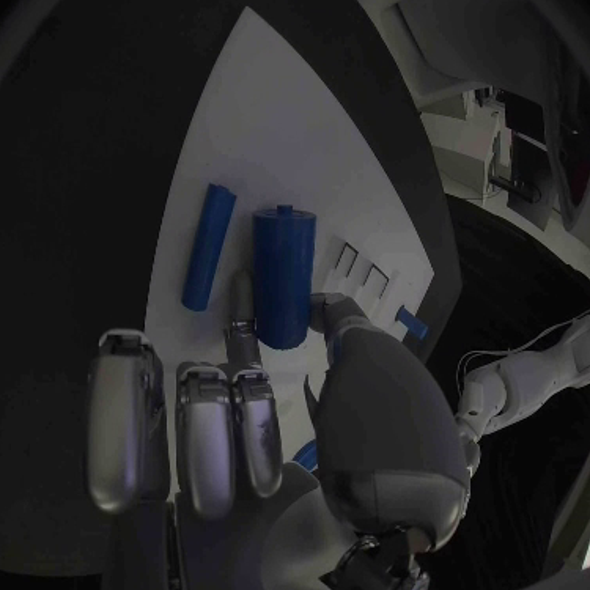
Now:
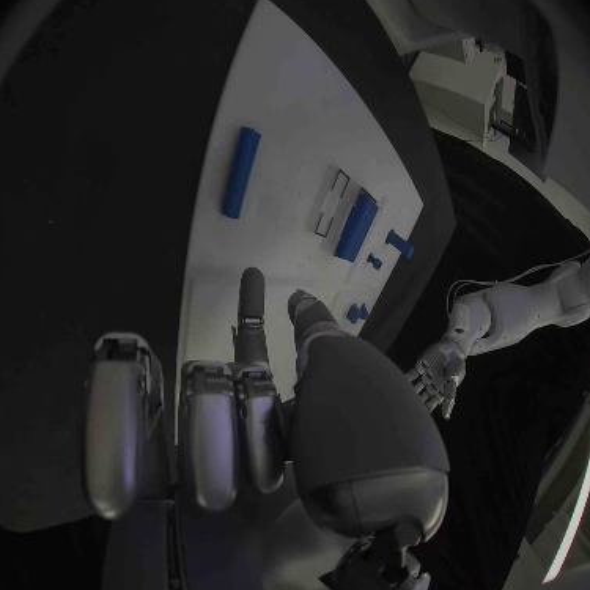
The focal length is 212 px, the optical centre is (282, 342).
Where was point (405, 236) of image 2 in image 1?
[413, 311]
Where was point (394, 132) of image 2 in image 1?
[405, 193]
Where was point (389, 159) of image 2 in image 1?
[400, 225]
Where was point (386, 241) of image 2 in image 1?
[395, 319]
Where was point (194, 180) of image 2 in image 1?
[146, 258]
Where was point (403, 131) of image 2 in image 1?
[415, 191]
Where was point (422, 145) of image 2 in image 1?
[433, 207]
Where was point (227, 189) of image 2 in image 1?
[188, 273]
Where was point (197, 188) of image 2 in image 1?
[150, 268]
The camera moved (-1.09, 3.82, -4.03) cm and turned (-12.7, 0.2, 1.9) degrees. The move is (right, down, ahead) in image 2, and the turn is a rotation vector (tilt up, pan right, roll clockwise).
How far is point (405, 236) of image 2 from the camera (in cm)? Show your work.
Same point in image 1: (413, 311)
Lens distortion: too large to triangulate
Depth by eye ≈ 34.8 cm
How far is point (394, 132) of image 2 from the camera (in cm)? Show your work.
Same point in image 1: (405, 193)
Lens distortion: too large to triangulate
Depth by eye ≈ 19.6 cm
